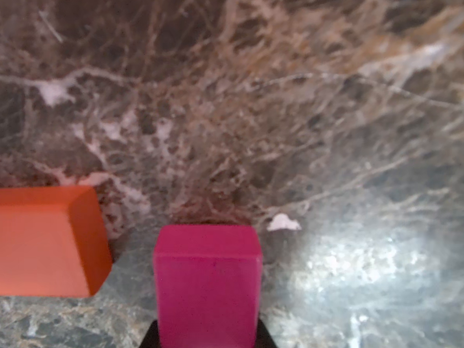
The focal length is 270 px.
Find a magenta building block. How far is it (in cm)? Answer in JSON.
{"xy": [206, 258], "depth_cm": 6.8}
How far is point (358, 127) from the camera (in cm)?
6.8
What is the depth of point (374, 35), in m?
0.061
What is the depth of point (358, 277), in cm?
8.3
